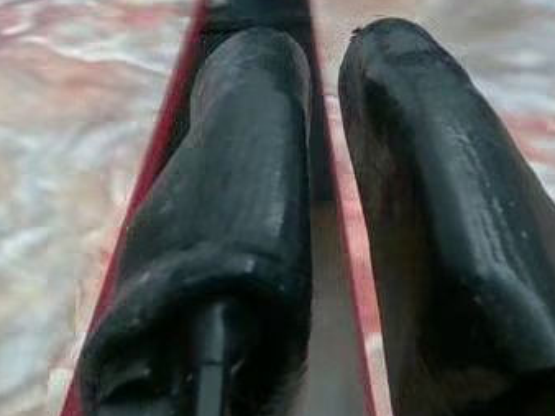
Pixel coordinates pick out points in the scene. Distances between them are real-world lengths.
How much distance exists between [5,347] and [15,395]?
0.023 m

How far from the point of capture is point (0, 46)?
481 millimetres

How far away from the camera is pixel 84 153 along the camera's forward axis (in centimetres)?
34.6

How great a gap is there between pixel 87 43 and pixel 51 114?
109mm

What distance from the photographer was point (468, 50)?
39.8 centimetres

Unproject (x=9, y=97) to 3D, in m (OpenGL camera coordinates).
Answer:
(-0.169, 0.070, -0.410)

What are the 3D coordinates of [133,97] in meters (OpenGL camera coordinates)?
(-0.088, 0.067, -0.394)

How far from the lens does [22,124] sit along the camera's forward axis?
378 millimetres

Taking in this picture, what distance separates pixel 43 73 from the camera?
437mm

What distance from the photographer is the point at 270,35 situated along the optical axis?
91mm

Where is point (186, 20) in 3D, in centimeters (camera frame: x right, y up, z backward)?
(-7.2, 14.6, -50.0)

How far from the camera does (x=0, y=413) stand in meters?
0.220

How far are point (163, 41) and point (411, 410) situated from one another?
1.410 ft

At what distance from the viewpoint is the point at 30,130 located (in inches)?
14.64

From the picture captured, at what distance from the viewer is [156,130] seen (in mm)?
361

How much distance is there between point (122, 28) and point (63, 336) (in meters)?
0.313
